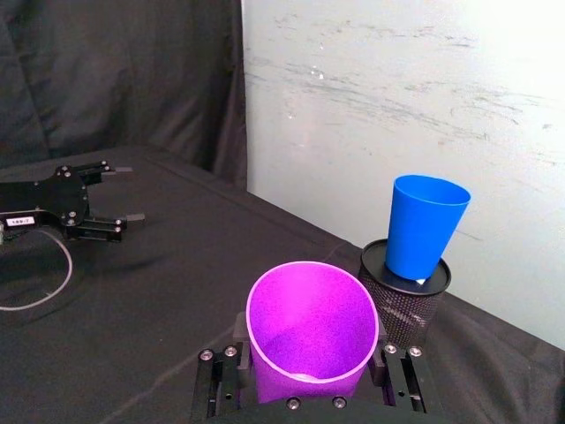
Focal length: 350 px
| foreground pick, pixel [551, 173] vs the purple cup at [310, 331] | purple cup at [310, 331] |
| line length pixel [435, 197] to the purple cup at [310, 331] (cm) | 21.1 |
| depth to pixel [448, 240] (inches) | 11.6 |
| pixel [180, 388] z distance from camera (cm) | 30.8 |
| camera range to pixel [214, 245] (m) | 0.505 |
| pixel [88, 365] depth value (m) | 0.321 |
